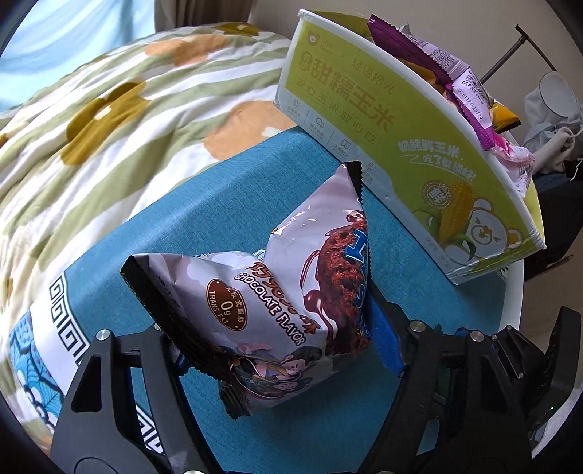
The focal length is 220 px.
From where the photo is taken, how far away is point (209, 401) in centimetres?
10.1

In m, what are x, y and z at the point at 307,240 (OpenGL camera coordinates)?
(0.007, -0.007, -0.097)

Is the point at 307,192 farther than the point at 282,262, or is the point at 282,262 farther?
the point at 307,192

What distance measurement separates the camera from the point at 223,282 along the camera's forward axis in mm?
73

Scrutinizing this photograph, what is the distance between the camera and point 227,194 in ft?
0.561

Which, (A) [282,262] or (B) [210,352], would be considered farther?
(A) [282,262]

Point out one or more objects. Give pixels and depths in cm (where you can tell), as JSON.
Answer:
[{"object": "yellow-green cardboard box", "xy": [401, 139], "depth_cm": 15.4}, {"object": "puffy chocolate-flavour snack bag", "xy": [277, 303], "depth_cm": 7.6}, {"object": "flowered quilt", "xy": [109, 109]}]

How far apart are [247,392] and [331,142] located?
0.212 metres

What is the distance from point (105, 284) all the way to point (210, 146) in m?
0.339

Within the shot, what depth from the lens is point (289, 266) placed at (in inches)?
3.57

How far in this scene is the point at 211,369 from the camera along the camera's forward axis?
6.9 cm

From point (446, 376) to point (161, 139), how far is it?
1.803ft

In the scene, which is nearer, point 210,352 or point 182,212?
point 210,352

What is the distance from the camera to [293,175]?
0.196 metres

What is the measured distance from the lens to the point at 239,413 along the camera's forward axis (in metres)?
0.071

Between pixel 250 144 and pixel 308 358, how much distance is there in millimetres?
425

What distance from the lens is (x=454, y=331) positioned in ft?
0.553

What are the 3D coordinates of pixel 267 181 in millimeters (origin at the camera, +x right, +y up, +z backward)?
(-20, 36, -186)
